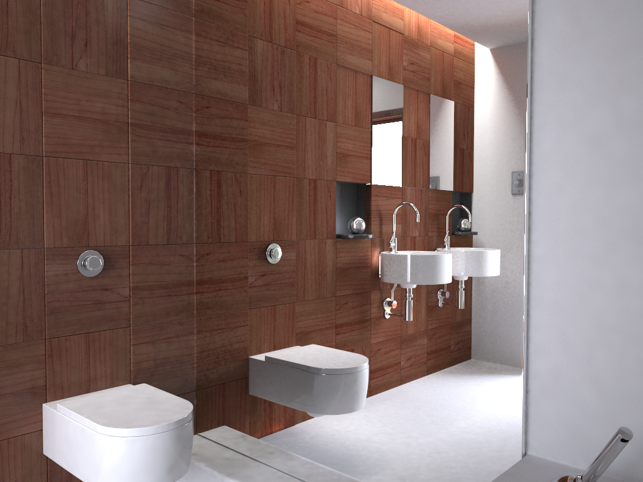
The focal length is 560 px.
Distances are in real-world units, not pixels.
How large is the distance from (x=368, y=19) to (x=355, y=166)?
451mm

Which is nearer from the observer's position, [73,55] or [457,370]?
[457,370]

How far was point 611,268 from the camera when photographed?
1.29m

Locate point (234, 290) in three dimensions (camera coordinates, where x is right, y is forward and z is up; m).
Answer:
(-0.34, 2.20, -0.20)

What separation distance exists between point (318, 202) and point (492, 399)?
2.72ft

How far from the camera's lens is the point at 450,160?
1.54 metres

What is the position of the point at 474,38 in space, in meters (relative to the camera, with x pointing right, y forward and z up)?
(0.41, 1.49, 0.54)

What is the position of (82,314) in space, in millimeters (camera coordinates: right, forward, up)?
(-873, 2034, -270)

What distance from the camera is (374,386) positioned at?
1.74 metres

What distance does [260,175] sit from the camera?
6.83 feet

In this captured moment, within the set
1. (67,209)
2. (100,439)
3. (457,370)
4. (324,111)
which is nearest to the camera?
(457,370)

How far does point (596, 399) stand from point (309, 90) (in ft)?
4.16

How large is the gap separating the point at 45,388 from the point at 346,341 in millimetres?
1072

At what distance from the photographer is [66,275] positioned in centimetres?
199

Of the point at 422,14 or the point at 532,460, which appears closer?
the point at 532,460

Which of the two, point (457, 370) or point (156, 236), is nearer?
point (457, 370)

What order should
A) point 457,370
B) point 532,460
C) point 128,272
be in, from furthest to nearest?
point 128,272
point 457,370
point 532,460

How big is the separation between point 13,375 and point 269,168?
112 cm

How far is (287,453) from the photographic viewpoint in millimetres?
2018

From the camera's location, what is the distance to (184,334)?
2.35 meters

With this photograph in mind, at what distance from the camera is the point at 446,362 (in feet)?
5.14

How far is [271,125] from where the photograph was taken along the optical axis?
2.03 meters

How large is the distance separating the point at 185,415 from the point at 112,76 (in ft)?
4.17
